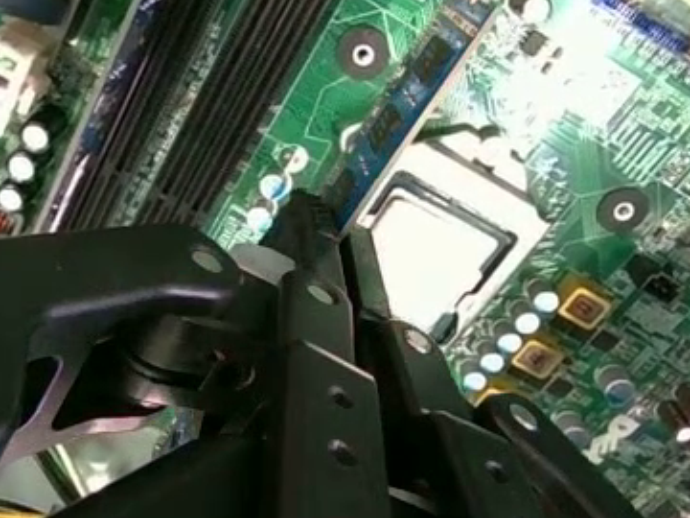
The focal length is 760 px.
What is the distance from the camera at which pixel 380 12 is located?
0.557ft

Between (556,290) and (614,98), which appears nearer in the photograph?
(614,98)

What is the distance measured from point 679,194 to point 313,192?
0.088 m

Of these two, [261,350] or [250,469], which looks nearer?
[250,469]

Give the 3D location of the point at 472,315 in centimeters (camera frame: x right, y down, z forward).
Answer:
(3.3, 1.5, 20.1)

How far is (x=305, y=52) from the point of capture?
6.80 inches

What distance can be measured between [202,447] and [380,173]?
8.8 centimetres

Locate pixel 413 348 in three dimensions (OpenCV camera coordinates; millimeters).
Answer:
(11, 15, 129)

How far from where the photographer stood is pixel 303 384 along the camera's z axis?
9.4cm

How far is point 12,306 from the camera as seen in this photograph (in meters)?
0.084

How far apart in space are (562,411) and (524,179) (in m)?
0.074

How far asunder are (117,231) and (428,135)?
0.093 m

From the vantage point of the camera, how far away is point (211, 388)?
0.112 metres

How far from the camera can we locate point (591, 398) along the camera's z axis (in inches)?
8.71

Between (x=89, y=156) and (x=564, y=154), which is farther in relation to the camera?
(x=564, y=154)

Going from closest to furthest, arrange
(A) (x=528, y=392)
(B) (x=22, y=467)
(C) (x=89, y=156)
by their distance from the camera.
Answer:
(C) (x=89, y=156)
(A) (x=528, y=392)
(B) (x=22, y=467)

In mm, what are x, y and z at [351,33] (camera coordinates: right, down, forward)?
(1, -50, 171)

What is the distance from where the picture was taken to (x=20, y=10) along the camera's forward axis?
13.5 cm

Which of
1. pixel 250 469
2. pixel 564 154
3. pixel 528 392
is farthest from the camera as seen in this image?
pixel 528 392

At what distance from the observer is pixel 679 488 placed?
0.780ft

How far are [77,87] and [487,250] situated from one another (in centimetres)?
10.6

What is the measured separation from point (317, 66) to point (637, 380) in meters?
0.125

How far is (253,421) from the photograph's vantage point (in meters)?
0.097
